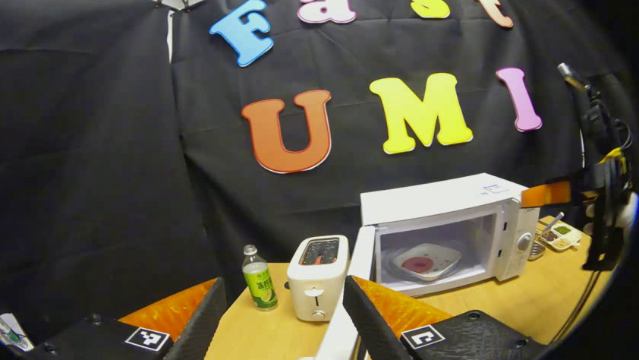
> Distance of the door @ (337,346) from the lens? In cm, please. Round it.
16 cm
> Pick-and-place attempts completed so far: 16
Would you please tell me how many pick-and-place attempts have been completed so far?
16 attempts
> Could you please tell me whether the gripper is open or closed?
It is open
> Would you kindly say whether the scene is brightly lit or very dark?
Brightly lit
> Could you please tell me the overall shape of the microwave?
Boxy and rectangular
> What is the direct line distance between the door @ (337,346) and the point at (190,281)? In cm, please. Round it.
74 cm
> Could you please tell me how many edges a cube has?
12 edges
